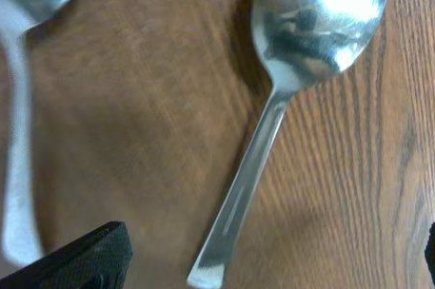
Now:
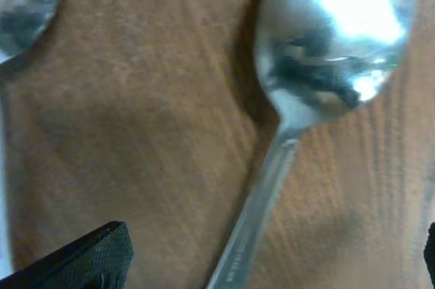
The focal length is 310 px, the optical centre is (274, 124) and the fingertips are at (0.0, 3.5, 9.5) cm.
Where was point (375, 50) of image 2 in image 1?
[355, 26]
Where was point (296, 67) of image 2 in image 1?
[287, 37]
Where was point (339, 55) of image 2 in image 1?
[324, 30]
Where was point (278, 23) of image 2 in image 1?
[272, 0]
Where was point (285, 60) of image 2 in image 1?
[276, 31]
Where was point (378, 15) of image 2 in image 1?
out of view
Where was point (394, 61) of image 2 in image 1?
[370, 36]
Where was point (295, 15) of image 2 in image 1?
out of view
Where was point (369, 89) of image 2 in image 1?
[349, 58]
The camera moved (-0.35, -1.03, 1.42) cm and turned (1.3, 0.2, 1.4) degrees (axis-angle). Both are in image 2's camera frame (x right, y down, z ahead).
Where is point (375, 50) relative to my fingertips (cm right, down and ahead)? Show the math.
Match in image 1: (355, 26)
Lens distortion: small
Corrected for the turn = (355, 26) rotated by (-1.3, -0.2, -1.4) degrees = (351, 32)
Shift in x = 351 - 375 = -24 px
Pixels from centre = 351 - 274 = 77 px
Depth = (focal length · move right - pixels from centre · move ahead) / shift = (310 · (-0.35) - 77 · 1.42) / (-24) = (-108.5 - 109.34) / (-24) = -217.84 / (-24) = 9.1 cm
Right of the camera = (x - centre x) · depth / focal length = (375 - 274) · 9.1 / 310 = 3.0 cm
Down from the camera = (y - centre y) · depth / focal length = (50 - 124) · 9.1 / 310 = -2.2 cm
From the fingertips = (right, down, depth) - fingertips = (3.0, -2.2, 9.1) - (0.0, 3.5, 9.5) = (3.0, -5.7, -0.4) cm
Would closing now pinch that exact spot? no
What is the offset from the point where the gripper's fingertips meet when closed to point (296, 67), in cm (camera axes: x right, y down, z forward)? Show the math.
Match in image 1: (287, 37)
Lens distortion: small
Corrected for the turn = (287, 37) rotated by (-1.3, -0.2, -1.4) degrees = (284, 44)
Shift in y = 44 - 67 = -23 px
Pixels from centre = 44 - 124 = -80 px
Depth = (focal length · move down - pixels from centre · move ahead) / shift = (310 · (-1.03) - (-80) · 1.42) / (-23) = (-319.3 - (-113.6)) / (-23) = -205.7 / (-23) = 8.9 cm
Right of the camera = (x - centre x) · depth / focal length = (296 - 274) · 8.9 / 310 = 0.6 cm
Down from the camera = (y - centre y) · depth / focal length = (67 - 124) · 8.9 / 310 = -1.6 cm
From the fingertips = (right, down, depth) - fingertips = (0.6, -1.6, 8.9) - (0.0, 3.5, 9.5) = (0.6, -5.1, -0.6) cm
Would closing now pinch that exact spot? no
